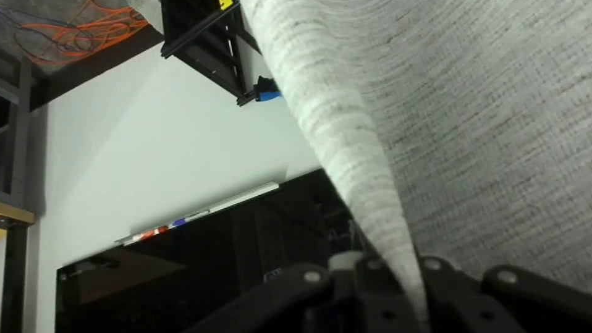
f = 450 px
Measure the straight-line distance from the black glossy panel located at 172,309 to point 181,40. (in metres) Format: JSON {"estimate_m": 0.81}
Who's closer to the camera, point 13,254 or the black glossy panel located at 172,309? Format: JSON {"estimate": "black glossy panel located at 172,309"}
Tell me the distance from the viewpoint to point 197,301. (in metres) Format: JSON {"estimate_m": 1.38}
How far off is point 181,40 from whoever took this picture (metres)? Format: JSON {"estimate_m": 1.25}
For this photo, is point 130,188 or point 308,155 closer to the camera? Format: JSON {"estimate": "point 308,155"}
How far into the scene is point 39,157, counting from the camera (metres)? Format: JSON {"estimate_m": 1.95}
